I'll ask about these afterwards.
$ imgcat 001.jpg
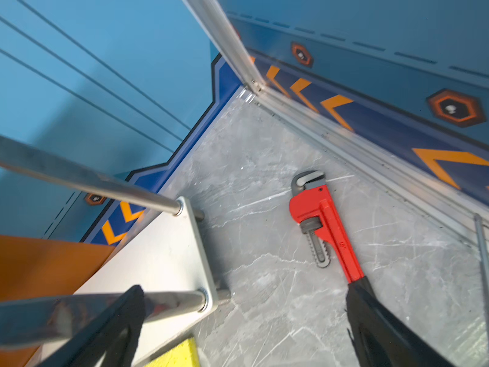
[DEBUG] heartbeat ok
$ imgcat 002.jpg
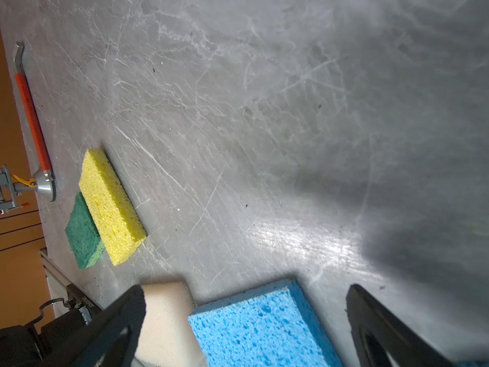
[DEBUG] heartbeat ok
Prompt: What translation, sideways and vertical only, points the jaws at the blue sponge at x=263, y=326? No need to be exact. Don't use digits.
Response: right by twelve millimetres, then down by sixty-three millimetres

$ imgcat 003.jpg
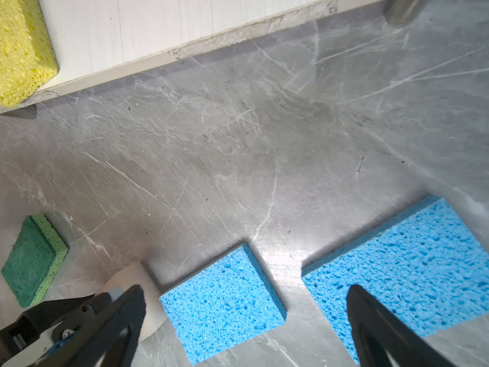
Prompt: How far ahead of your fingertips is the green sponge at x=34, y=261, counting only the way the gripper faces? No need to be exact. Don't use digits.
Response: one hundred forty-four millimetres

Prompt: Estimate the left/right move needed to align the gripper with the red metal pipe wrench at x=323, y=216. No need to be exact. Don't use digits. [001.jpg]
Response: right by one hundred thirteen millimetres

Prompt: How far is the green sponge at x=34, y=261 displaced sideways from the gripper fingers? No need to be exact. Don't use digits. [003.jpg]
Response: left by two hundred ninety-seven millimetres

